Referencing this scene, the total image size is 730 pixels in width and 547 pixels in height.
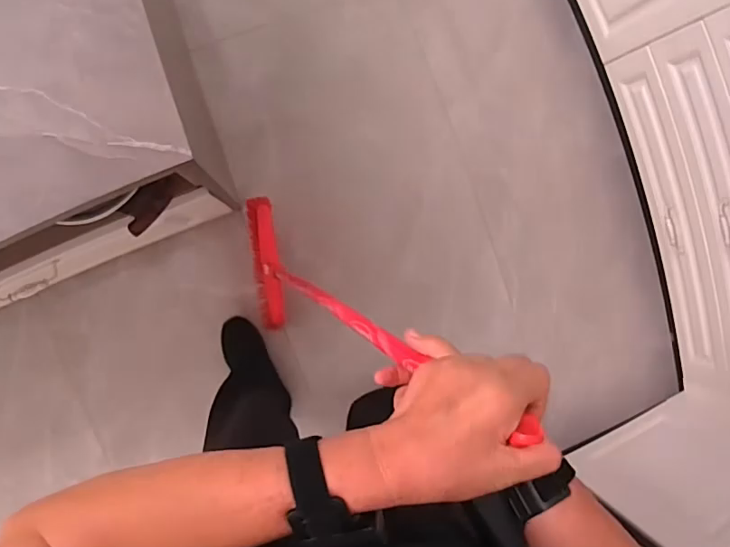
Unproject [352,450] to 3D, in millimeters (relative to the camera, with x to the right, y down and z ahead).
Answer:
(-7, 107, 324)

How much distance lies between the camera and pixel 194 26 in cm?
134.5

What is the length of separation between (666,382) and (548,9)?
123.0 centimetres

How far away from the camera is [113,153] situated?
1.558 ft

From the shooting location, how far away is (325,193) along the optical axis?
4.588 feet

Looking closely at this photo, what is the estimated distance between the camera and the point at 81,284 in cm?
133.3

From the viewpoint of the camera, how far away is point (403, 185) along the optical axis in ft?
4.717

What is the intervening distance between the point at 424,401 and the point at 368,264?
1.078m

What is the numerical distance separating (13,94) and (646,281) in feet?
5.496

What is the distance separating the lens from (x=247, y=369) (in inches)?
52.75

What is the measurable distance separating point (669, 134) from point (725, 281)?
40.4cm

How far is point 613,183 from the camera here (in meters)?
1.553

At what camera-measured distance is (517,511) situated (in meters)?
0.431

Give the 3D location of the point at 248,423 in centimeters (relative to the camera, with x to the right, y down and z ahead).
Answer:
(-20.2, 26.3, 94.0)

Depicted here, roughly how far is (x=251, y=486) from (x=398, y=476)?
86mm

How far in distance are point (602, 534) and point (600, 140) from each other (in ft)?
4.585

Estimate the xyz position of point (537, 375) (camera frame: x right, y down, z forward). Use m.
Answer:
(0.115, 0.068, 0.355)

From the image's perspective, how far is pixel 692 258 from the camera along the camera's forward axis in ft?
4.405
